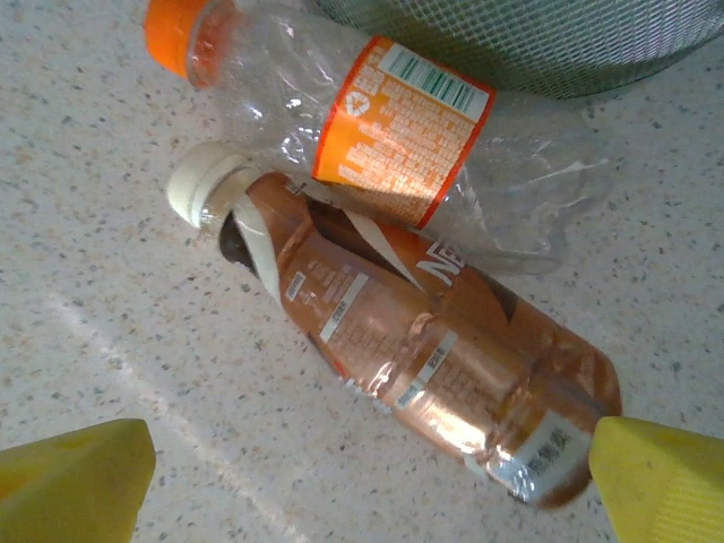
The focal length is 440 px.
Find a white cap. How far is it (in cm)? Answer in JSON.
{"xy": [205, 184], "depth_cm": 15.2}
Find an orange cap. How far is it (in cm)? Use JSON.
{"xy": [172, 34], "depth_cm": 14.0}
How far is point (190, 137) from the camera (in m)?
0.184
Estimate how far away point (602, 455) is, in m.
0.091
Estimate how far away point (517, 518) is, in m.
0.180
